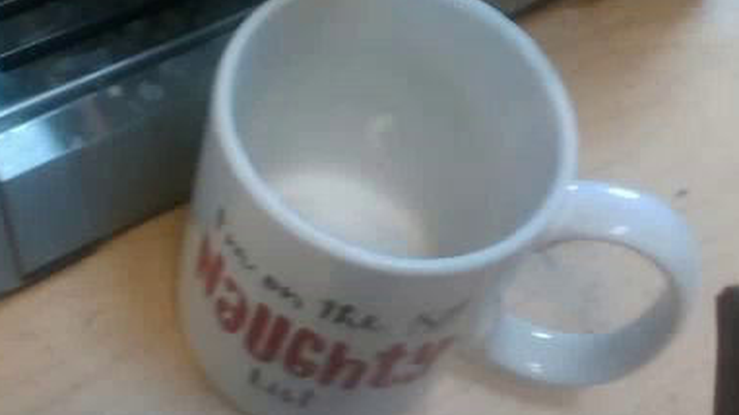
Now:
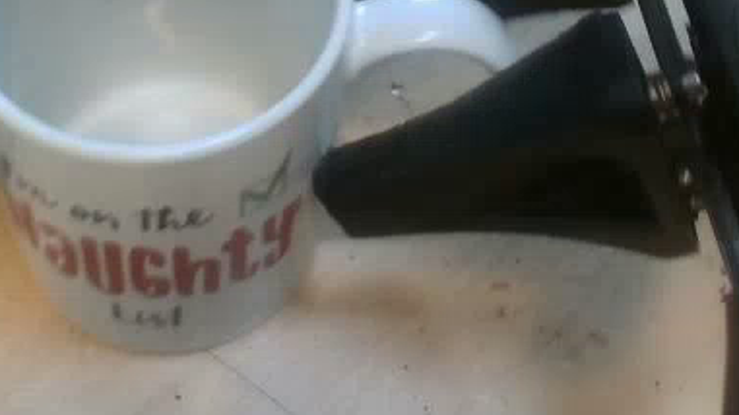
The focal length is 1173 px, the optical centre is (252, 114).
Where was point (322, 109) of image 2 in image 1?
[511, 265]
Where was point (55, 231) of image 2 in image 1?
[236, 289]
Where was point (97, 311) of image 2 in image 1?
[237, 369]
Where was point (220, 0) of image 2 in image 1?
[425, 128]
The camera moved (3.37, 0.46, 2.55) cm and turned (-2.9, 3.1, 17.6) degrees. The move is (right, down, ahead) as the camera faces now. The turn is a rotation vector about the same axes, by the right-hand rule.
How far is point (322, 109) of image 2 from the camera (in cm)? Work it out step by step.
In image 1: (511, 265)
Lens distortion: small
Without the rotation = (511, 265) rotated by (2.9, -3.1, -17.6) degrees = (469, 130)
Disparity in x = 469 − 322 = 147 px
Pixels from centre = 469 − 252 = 217 px
Depth = (focal length × move right − pixels from centre × move ahead) ÷ disparity = (1173 × 3.37 − 217 × 2.55) ÷ 147 = (3953.01 − 553.35) ÷ 147 = 3399.66 ÷ 147 = 23.1 cm
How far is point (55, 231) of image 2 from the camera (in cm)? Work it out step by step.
In image 1: (236, 289)
Lens distortion: small
Without the rotation = (236, 289) rotated by (2.9, -3.1, -17.6) degrees = (218, 236)
Disparity in x = 218 − 55 = 163 px
Pixels from centre = 218 − 252 = -34 px
Depth = (focal length × move right − pixels from centre × move ahead) ÷ disparity = (1173 × 3.37 − (-34) × 2.55) ÷ 163 = (3953.01 − (-86.7)) ÷ 163 = 4039.71 ÷ 163 = 24.8 cm
